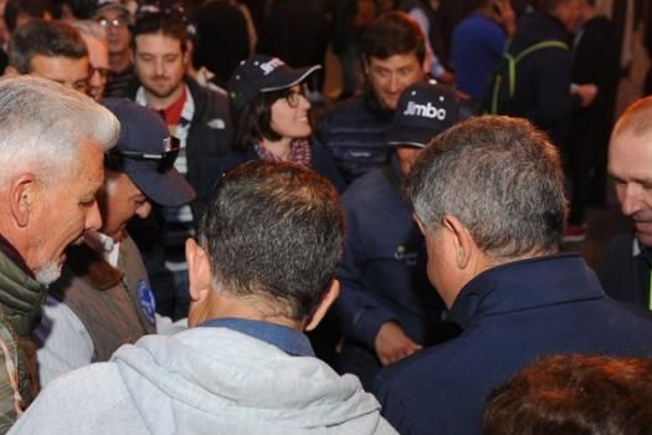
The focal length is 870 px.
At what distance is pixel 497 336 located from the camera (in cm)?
209

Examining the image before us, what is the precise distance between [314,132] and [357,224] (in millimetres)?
2518

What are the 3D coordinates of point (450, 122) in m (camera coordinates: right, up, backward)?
(0.53, 0.41, -3.78)

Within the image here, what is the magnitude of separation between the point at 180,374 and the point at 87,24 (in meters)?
4.89

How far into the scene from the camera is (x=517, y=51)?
7.19 meters

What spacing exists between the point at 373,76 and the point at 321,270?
3378mm

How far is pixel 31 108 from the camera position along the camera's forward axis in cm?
209

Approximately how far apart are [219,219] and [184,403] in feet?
1.61

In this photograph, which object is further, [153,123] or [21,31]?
[21,31]

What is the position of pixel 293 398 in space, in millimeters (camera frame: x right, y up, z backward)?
(-54, -303, -1461)

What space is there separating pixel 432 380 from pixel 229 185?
0.67 metres

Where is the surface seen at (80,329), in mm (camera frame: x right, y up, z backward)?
(-728, -333, -2561)

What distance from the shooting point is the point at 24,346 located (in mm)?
2125

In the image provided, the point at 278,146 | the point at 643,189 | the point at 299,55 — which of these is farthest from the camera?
the point at 299,55

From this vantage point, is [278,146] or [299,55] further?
[299,55]

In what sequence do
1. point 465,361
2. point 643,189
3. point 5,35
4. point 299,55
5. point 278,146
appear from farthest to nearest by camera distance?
point 299,55, point 5,35, point 278,146, point 643,189, point 465,361

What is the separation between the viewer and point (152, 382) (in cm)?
148

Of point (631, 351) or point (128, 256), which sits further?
point (128, 256)

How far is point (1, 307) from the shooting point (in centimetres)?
195

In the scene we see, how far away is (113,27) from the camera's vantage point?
7.11 m

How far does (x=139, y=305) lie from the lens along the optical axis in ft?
10.2

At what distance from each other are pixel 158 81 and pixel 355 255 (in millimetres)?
2215

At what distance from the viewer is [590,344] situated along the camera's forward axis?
6.93ft
